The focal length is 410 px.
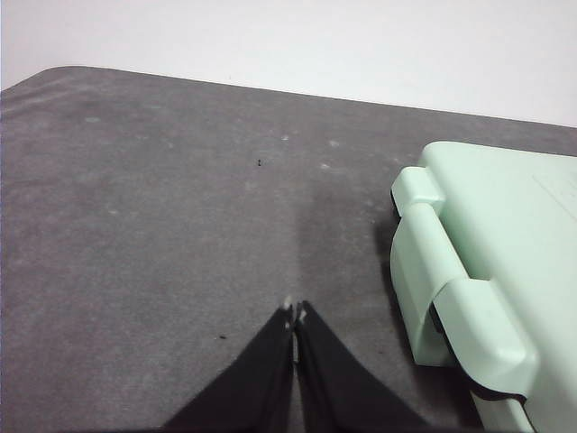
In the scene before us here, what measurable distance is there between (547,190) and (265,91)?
496 mm

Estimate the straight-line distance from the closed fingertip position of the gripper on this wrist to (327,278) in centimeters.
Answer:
19.4

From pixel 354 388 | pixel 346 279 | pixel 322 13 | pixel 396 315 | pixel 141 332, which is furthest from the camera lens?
pixel 322 13

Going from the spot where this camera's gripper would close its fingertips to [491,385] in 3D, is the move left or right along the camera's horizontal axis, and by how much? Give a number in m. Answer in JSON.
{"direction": "right", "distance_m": 0.084}

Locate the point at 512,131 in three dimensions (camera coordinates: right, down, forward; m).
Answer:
(0.351, -0.138, 0.665)

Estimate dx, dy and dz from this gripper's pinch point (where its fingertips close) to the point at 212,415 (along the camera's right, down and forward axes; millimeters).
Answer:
(-15, 4, -54)

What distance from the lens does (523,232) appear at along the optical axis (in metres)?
0.233

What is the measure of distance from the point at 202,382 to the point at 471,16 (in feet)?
2.128

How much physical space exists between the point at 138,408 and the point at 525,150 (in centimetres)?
60.1

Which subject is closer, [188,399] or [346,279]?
[188,399]

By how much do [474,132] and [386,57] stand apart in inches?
7.23

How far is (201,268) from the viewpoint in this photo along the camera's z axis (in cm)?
30.5

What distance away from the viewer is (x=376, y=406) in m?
0.070

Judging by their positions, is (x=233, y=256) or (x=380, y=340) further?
(x=233, y=256)

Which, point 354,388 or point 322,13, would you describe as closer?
point 354,388

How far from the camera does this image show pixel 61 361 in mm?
229

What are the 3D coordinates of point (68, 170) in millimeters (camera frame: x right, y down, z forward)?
(-217, -44, 394)

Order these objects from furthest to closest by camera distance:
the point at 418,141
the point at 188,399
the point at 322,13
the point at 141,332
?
1. the point at 322,13
2. the point at 418,141
3. the point at 141,332
4. the point at 188,399

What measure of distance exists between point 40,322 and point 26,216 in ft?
0.391

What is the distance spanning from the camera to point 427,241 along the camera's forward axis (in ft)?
0.805

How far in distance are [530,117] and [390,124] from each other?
0.292 meters

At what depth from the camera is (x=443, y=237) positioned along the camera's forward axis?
0.806 ft

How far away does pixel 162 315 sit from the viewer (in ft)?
0.869

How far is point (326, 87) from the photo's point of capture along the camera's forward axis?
0.690 meters

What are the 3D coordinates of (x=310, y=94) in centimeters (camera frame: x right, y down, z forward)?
(2.6, -20.8, 69.5)

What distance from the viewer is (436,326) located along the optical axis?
0.686 ft

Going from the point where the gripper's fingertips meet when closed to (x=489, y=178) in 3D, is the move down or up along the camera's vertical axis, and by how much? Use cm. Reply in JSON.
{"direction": "up", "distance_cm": 5.7}
